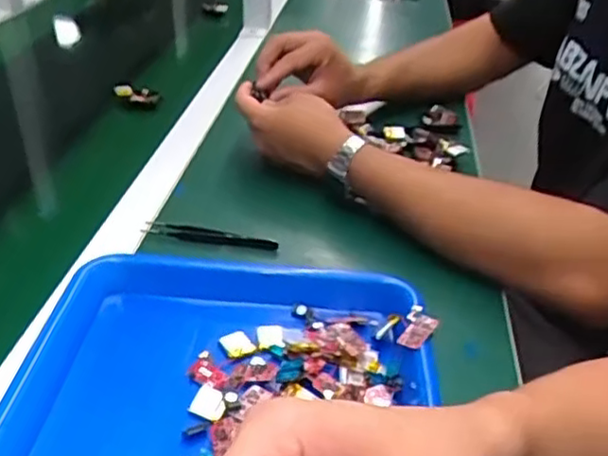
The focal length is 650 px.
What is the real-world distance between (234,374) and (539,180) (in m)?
0.456

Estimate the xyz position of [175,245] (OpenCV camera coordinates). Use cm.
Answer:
(-10.9, 1.5, 54.7)

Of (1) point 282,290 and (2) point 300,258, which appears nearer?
(1) point 282,290

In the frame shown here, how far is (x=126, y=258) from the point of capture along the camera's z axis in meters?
0.474

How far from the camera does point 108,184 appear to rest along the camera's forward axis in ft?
4.168

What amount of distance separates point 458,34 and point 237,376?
1.709ft

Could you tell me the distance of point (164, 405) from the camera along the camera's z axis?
15.80 inches

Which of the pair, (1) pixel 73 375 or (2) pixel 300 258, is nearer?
(1) pixel 73 375

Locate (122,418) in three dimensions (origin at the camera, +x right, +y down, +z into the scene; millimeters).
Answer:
(-110, 115, 390)

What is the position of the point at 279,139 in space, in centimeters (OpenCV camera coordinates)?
(-2.4, -8.5, 62.4)

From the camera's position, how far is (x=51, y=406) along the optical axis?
1.236ft

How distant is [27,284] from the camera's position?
1423mm

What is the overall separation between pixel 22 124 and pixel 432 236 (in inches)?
36.03

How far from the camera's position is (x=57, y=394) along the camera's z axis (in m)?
0.385

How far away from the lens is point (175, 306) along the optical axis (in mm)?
477

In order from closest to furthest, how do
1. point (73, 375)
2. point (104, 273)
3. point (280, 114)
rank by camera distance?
point (73, 375) → point (104, 273) → point (280, 114)

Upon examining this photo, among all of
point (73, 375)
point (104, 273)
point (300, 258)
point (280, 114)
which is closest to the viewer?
point (73, 375)

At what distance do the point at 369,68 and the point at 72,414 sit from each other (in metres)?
0.555

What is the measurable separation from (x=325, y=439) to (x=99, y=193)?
1.157 meters

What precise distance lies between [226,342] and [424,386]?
0.434 feet

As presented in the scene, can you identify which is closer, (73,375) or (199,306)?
(73,375)

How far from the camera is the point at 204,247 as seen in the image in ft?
1.795

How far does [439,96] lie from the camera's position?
87.5cm
